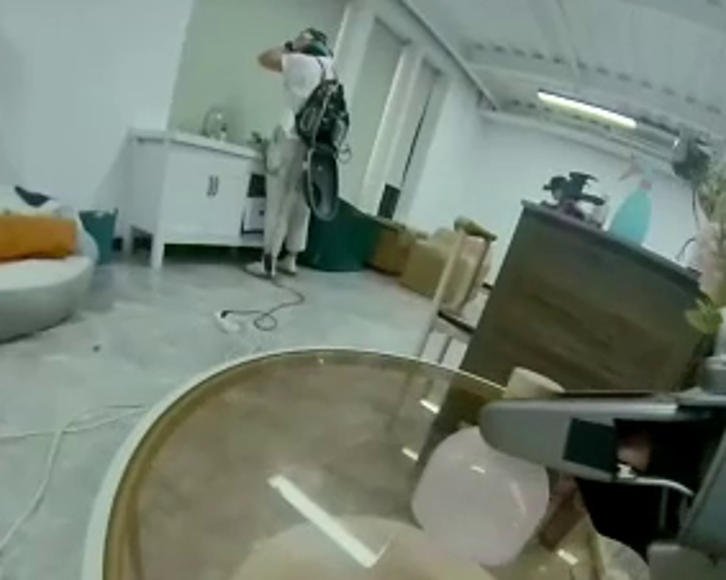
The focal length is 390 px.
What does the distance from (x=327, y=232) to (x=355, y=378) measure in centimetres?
285.0

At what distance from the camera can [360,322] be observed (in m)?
2.26

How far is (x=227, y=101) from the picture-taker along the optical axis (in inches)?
108.76

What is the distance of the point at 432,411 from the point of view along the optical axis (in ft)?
1.73

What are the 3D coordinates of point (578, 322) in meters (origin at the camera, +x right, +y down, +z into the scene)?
(0.481, 0.051, 0.833)

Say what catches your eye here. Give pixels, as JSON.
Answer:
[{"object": "round glass table", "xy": [196, 501]}]

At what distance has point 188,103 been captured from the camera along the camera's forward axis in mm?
2526

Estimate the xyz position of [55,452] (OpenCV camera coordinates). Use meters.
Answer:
(-0.686, 0.319, 0.652)

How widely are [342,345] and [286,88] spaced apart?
1697 millimetres

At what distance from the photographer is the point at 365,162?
4.46 meters

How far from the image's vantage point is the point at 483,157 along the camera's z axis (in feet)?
18.75

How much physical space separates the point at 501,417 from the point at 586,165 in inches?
229.83

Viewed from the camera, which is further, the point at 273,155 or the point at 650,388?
the point at 273,155

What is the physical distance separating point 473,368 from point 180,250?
8.067ft

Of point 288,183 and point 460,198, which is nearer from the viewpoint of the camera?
point 288,183

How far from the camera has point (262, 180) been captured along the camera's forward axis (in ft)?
8.73

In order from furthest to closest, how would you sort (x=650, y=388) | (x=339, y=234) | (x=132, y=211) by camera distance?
(x=339, y=234) > (x=132, y=211) > (x=650, y=388)

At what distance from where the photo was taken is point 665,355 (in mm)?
735
